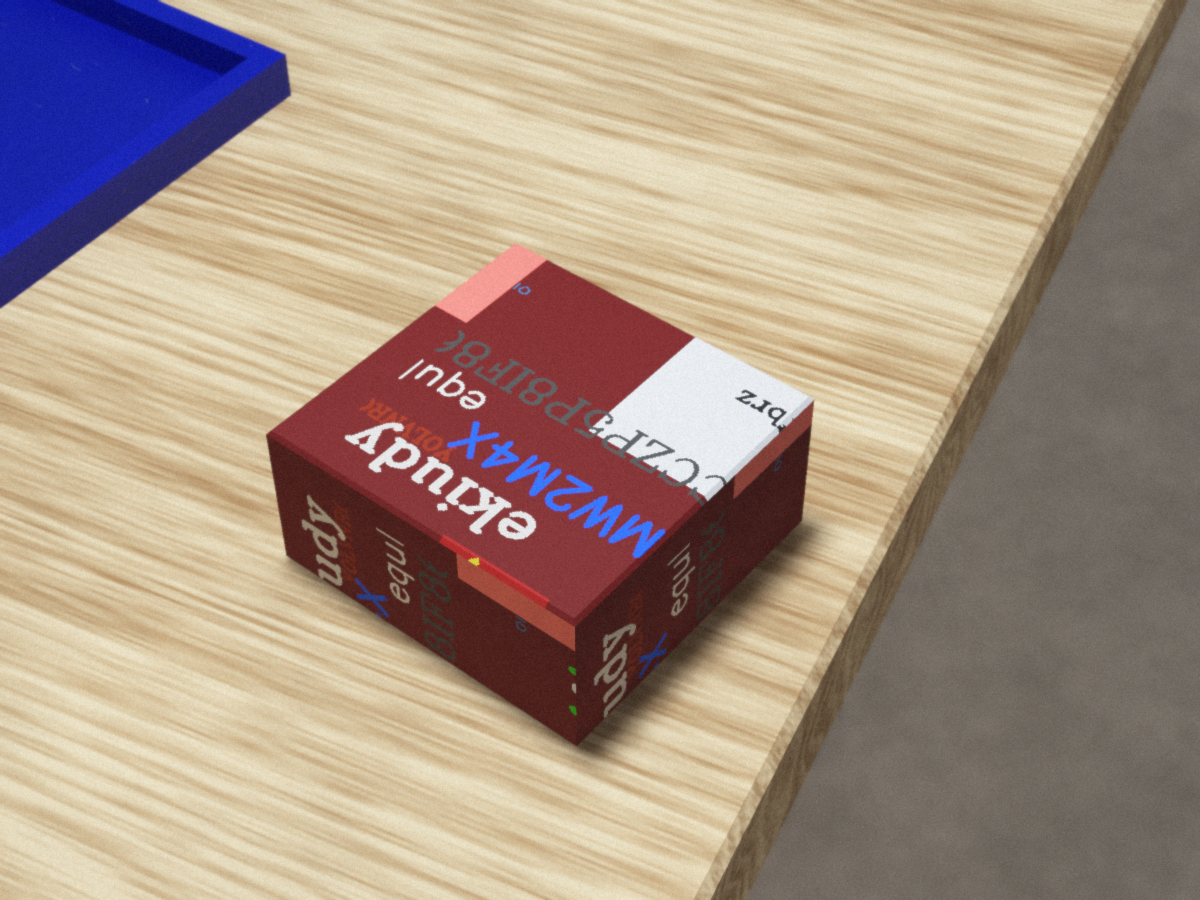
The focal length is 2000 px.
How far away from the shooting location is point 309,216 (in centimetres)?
43.7

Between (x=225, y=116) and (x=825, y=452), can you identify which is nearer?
(x=825, y=452)

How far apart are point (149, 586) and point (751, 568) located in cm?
10.9

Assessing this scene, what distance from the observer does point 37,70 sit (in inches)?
18.55

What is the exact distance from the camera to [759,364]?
403mm

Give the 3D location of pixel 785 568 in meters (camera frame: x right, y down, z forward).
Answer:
(0.034, 0.022, 0.365)

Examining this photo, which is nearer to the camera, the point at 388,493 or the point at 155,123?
the point at 388,493

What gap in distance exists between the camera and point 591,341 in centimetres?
35.9

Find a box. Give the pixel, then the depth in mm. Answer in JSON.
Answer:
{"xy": [543, 485], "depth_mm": 334}

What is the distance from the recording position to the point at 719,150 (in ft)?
1.49

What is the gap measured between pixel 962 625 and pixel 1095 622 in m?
0.09

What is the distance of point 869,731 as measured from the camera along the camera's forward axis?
128.5cm

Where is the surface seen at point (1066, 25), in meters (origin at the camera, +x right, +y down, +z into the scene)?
(0.114, -0.104, 0.489)

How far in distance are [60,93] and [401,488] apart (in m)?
0.18

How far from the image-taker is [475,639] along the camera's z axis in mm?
337

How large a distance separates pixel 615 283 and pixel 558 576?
0.12 metres

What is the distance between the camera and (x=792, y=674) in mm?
348

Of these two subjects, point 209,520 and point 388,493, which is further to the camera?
point 209,520
